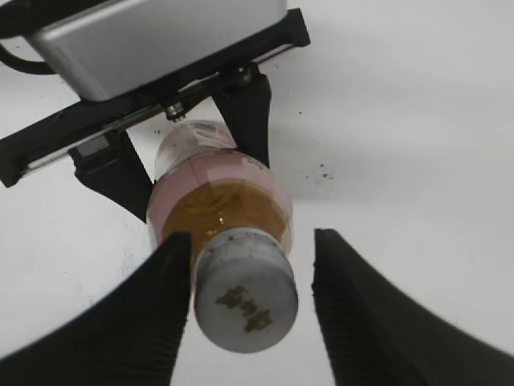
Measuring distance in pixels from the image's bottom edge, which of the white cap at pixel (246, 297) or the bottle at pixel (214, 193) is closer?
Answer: The white cap
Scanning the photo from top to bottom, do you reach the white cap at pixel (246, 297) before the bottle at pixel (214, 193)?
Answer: No
